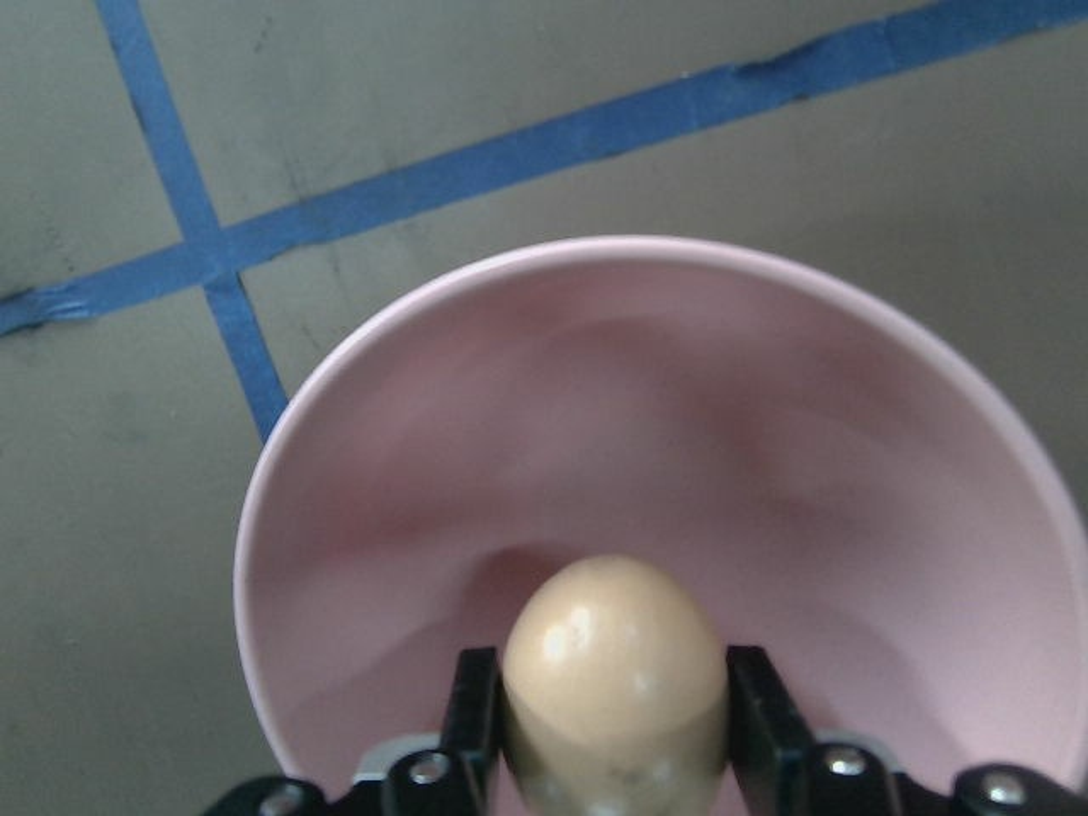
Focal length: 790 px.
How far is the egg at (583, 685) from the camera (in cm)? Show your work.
Actual size ≈ 3.9 cm
Endpoints: (504, 685), (726, 685)
Apparent size = 726 - 504 = 222 px
Distance from the camera = focal length * actual size / apparent size = 790 * 3.9 / 222 = 13.9 cm
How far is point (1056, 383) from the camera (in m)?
0.151
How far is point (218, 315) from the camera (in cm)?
18.5
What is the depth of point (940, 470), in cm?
12.3
